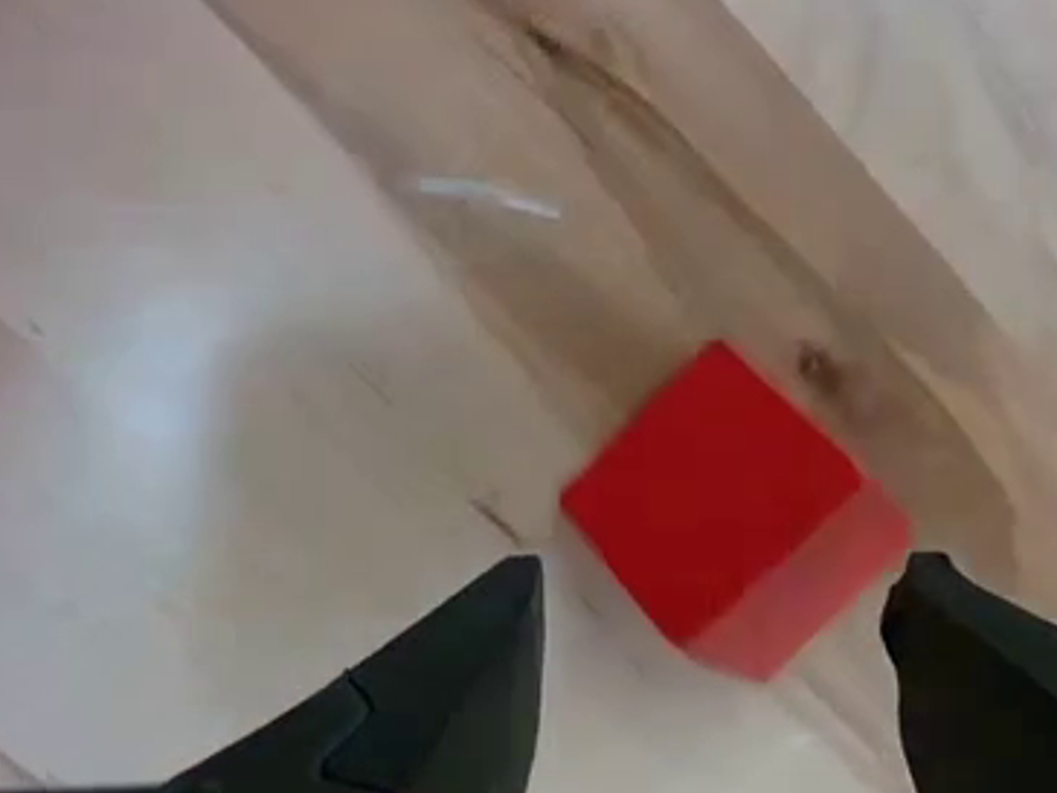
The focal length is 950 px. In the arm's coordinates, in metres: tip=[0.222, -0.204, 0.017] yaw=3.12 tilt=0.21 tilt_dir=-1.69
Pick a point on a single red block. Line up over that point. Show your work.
Single red block: at (733, 512)
Going straight down, the gripper lands at: (728, 576)
Error right in the image ≈ 0.001 m
Error up in the image ≈ 0.008 m
Image right, in the arm's axes = (cos(yaw), sin(yaw)) = (cos(3.12), sin(3.12)) = (-1.000, 0.022)
Image up, in the arm's axes = (-sin(yaw), cos(yaw)) = (-0.022, -1.000)
Move = error right * image right + error up * image up = 0.001 * (-1.000, 0.022) + 0.008 * (-0.022, -1.000) = (-0.001, -0.008) m
New position = tip + move = (0.222, -0.204) + (-0.001, -0.008) = (0.221, -0.212) m
Length of the move = sqrt((-0.001)^2 + (-0.008)^2) = 0.008 m
Lined up before moving (within 0.02 m)? 0.008 < 0.02, so yes
